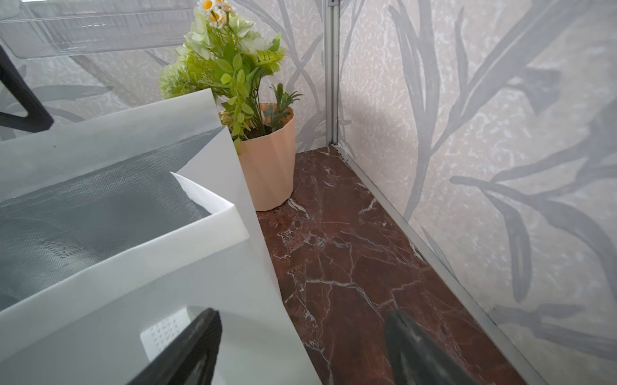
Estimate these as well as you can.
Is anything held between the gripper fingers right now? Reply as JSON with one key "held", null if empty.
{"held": null}
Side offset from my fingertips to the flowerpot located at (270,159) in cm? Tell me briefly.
For the flowerpot located at (270,159): 6.5 cm left.
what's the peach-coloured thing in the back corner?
It's a flowerpot with green leaves and flowers in it.
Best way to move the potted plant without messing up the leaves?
Grip the pot, keep it upright
